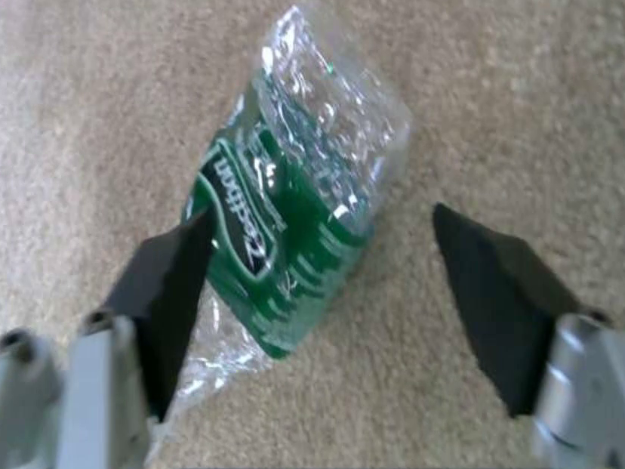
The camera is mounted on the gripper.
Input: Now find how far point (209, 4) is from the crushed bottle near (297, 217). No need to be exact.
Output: 14 cm
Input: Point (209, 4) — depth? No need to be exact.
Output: 21 cm
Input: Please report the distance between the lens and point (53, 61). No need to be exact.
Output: 28 cm
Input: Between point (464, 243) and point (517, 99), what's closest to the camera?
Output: point (464, 243)
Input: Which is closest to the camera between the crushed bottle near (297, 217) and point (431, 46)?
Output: the crushed bottle near (297, 217)
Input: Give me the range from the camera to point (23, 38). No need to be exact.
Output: 30 cm
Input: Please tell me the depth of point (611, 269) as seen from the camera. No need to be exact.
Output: 13 cm
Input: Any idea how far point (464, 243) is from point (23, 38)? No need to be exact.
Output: 38 cm
